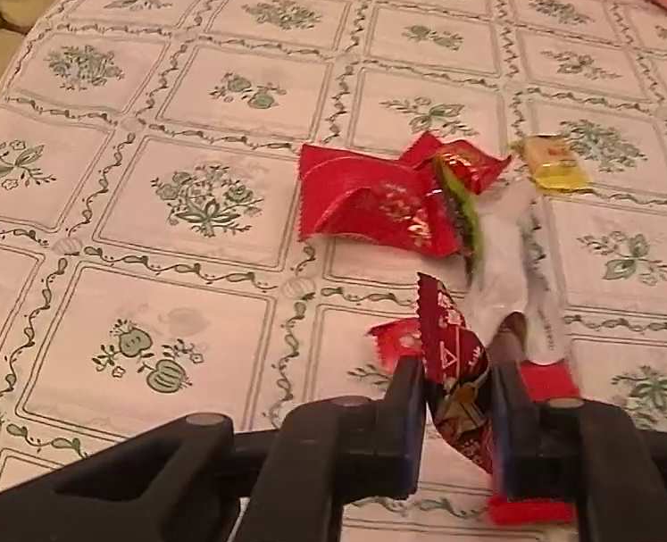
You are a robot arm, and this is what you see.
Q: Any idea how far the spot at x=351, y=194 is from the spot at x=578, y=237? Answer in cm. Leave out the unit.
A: 12
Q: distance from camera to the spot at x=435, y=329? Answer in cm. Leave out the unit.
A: 15
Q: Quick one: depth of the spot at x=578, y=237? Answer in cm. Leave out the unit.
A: 30
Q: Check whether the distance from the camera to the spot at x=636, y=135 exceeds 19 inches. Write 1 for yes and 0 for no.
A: 0
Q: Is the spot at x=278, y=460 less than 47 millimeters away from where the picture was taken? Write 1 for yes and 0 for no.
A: 0
